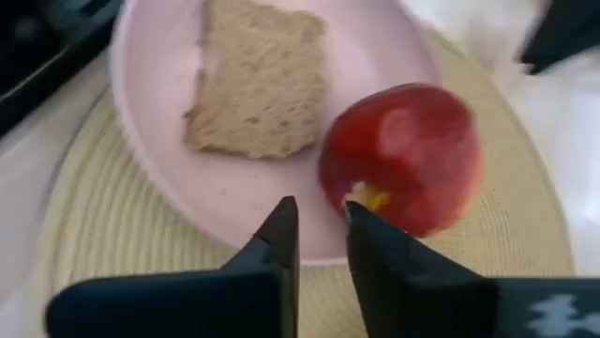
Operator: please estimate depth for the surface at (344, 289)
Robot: Estimated at 179mm.
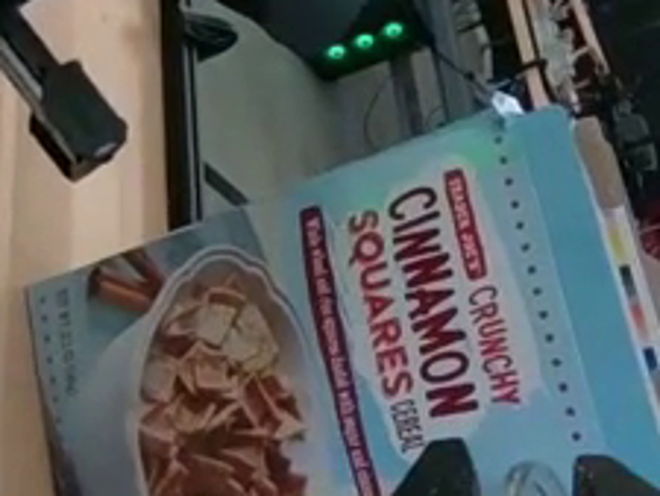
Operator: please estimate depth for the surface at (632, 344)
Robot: Estimated at 407mm.
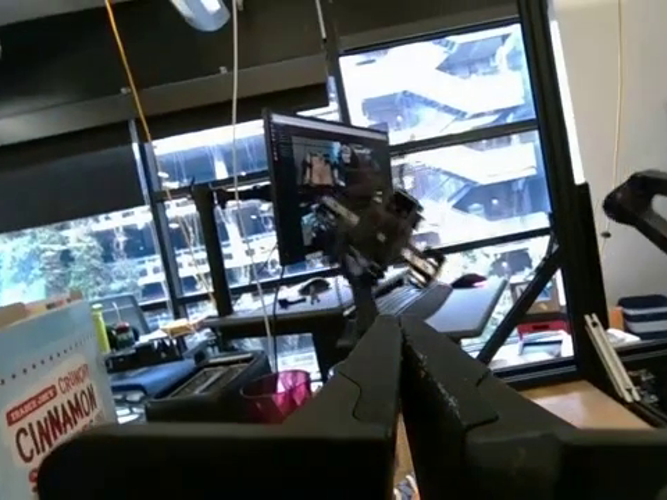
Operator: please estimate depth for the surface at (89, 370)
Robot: Estimated at 426mm.
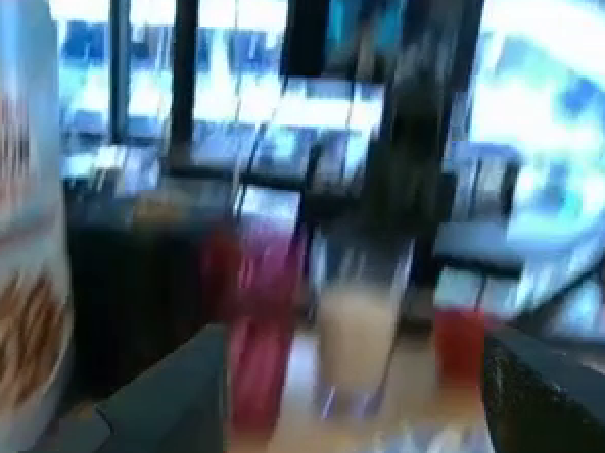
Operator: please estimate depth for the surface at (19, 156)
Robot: Estimated at 422mm.
